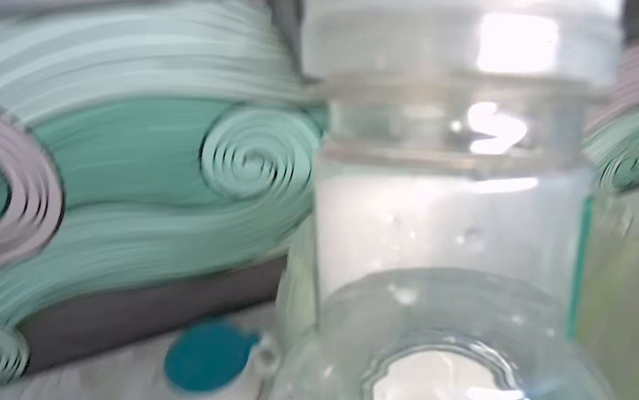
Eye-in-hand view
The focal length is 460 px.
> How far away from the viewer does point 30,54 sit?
About 46.2 centimetres
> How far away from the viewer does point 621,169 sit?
About 72.1 centimetres
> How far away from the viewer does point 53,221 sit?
About 54.9 centimetres
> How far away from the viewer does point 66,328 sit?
About 62.6 centimetres
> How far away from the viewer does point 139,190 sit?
About 55.4 centimetres
